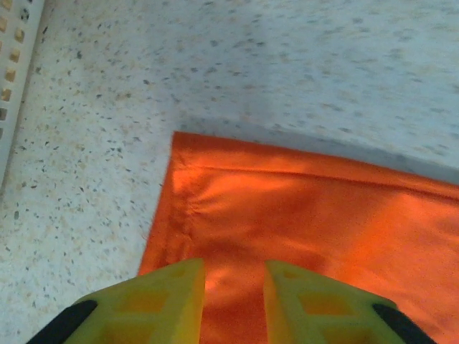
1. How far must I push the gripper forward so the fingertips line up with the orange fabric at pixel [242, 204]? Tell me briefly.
62 millimetres ahead.
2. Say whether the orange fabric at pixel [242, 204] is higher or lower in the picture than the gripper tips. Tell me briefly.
The orange fabric at pixel [242, 204] is higher in the picture.
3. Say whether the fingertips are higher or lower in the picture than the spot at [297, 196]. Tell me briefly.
The fingertips are lower in the picture.
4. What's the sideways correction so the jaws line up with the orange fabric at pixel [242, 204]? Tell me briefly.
Should be 5 millimetres right.
